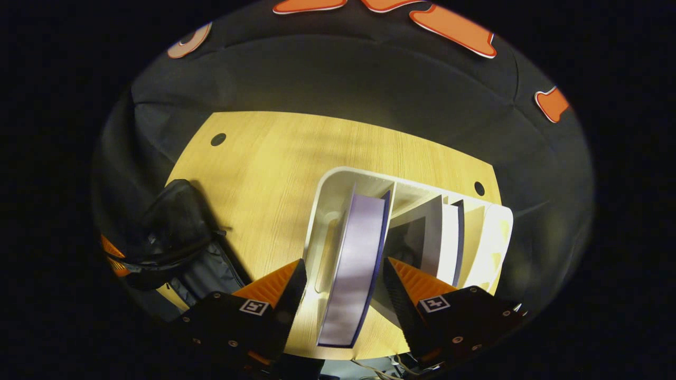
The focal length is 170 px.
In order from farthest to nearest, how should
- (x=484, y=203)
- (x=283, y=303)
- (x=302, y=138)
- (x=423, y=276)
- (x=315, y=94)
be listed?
(x=302, y=138)
(x=315, y=94)
(x=484, y=203)
(x=423, y=276)
(x=283, y=303)

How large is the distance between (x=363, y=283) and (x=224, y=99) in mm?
628

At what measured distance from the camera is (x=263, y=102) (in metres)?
0.396

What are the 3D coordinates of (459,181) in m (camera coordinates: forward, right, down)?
(0.409, 0.347, -0.047)

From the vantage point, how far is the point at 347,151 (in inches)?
16.04

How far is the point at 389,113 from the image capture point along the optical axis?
1.220 ft

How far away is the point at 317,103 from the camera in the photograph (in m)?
0.387

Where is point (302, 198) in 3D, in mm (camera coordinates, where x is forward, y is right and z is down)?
(352, -80, 6)

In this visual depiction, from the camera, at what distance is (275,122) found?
1.420 ft

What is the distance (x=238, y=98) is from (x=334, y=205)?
1.539ft

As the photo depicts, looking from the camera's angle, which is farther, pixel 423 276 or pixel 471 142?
pixel 471 142

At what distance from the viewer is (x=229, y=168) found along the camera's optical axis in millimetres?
367

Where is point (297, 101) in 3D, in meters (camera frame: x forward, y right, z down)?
(0.387, -0.117, -0.288)

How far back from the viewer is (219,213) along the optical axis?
1.059ft

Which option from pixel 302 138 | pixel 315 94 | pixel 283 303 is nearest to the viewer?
pixel 283 303

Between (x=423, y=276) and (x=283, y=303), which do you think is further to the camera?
(x=423, y=276)

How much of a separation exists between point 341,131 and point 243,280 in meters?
0.472

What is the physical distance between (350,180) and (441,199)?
0.347ft

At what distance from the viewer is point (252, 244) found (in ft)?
1.009

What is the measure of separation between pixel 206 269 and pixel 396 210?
1.364ft

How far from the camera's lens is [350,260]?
12.0 centimetres

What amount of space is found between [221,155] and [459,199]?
54.1cm

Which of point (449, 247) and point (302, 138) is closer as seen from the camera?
point (449, 247)
